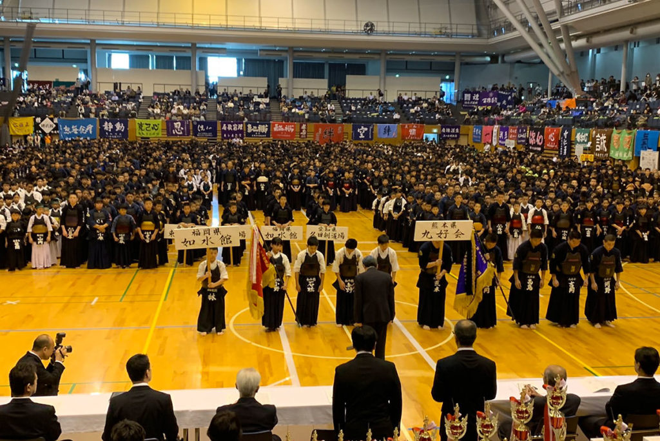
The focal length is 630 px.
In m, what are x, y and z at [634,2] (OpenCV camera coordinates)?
(16.28, -11.65, 33.84)

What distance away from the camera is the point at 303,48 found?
59062 mm

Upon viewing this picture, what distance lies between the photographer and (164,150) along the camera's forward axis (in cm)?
3372

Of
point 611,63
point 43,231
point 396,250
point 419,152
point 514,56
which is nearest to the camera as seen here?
point 43,231

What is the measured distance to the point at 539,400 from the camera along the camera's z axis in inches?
219

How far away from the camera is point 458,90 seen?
198 ft

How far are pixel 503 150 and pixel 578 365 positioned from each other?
2661cm

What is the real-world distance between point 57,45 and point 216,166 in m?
35.4

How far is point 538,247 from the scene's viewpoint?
38.8 feet

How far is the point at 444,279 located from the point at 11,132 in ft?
120

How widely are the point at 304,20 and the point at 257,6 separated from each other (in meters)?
4.32

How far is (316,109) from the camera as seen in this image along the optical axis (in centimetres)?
5075

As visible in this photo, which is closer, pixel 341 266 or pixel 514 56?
pixel 341 266

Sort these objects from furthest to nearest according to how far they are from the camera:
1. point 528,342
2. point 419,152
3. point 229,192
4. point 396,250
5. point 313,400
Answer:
point 419,152
point 229,192
point 396,250
point 528,342
point 313,400

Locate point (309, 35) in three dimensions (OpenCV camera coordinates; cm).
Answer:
(-171, -1557, 5328)

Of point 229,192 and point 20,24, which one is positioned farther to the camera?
point 20,24

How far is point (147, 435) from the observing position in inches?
202

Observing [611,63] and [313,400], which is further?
[611,63]

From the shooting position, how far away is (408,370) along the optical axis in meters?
10.0

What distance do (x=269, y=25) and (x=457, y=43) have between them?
16612 millimetres

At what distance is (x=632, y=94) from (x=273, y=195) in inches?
1083

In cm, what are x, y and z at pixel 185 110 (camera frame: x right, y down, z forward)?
(-1087, -823, 4753)

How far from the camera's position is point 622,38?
41.0 meters
